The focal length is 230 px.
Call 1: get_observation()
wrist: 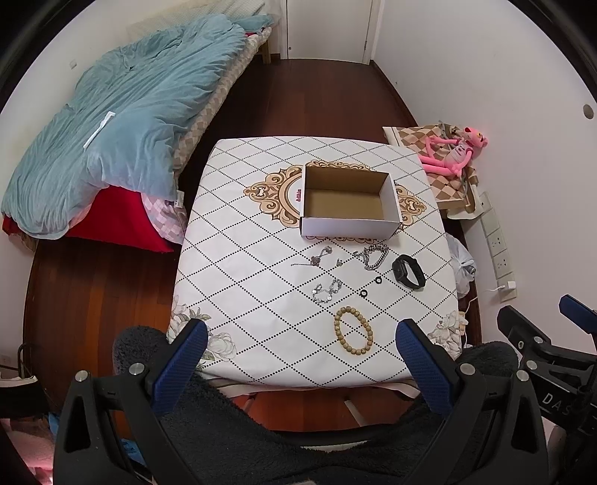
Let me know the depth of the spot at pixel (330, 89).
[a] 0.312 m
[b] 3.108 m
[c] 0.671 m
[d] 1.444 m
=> d
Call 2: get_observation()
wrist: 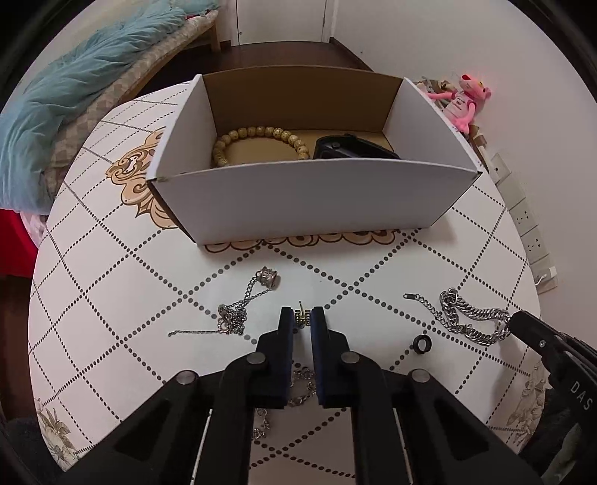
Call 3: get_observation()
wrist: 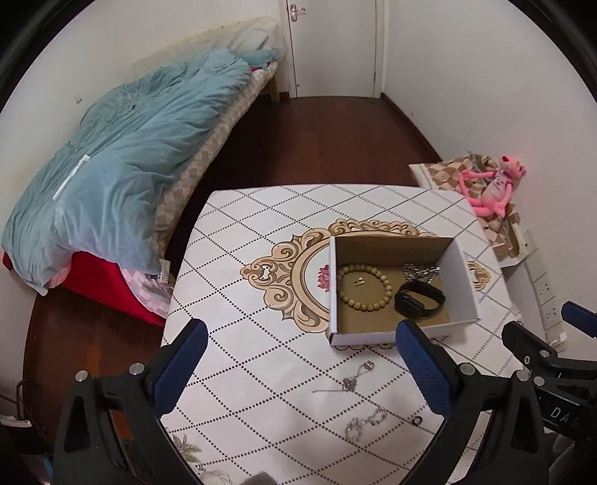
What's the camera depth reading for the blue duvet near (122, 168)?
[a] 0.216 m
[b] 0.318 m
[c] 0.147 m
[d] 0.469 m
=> b
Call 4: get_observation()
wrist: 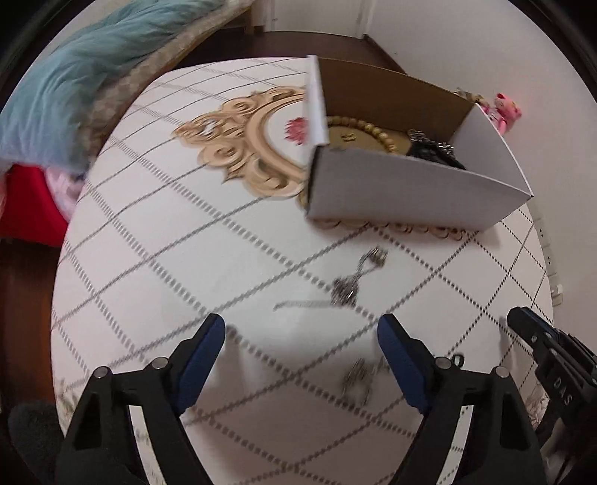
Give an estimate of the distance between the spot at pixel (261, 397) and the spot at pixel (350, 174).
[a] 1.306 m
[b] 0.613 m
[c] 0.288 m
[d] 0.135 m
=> d
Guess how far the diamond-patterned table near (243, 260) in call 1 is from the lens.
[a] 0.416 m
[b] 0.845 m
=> a
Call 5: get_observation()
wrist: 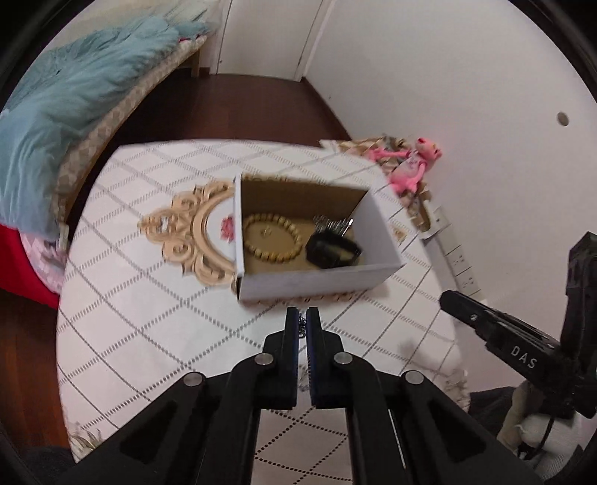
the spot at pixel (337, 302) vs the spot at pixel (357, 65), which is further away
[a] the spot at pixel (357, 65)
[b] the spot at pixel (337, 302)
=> a
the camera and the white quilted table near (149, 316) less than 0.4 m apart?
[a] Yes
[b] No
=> a
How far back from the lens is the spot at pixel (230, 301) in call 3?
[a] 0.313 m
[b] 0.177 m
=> a
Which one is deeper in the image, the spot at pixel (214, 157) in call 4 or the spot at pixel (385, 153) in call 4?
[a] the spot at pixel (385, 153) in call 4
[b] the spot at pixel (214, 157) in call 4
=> b
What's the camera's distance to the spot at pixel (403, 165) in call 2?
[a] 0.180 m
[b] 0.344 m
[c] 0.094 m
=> c
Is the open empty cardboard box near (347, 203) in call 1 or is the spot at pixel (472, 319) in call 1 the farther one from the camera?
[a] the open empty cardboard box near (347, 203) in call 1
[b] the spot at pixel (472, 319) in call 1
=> b
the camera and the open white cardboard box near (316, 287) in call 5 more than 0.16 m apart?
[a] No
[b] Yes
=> b
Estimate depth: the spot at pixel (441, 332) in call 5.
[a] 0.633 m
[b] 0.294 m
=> b
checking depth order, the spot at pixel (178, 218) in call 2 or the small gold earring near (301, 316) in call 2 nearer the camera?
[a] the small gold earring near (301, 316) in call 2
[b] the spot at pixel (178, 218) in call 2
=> b
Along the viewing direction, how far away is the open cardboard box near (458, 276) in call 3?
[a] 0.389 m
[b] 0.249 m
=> b
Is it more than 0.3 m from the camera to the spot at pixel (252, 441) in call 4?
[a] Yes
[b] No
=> b
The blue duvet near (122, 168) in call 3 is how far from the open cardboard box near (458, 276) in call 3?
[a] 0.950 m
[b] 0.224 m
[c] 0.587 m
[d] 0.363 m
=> c
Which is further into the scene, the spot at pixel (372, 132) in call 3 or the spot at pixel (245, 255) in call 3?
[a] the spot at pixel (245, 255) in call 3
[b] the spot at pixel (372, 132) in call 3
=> b
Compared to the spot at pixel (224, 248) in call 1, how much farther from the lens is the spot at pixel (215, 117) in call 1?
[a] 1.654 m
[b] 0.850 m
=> b
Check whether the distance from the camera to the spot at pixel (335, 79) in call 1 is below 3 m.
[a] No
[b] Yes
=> b
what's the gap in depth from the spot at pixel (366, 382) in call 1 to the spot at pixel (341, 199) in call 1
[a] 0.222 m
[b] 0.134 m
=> b
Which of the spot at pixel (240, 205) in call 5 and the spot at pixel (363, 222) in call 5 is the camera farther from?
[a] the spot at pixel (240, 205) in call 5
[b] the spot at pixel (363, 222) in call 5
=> b
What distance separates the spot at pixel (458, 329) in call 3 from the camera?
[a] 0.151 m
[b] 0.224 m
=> b
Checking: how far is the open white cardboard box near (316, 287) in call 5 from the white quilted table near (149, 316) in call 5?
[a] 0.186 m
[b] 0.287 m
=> a
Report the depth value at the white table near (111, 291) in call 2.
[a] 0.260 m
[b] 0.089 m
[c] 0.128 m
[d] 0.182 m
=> c
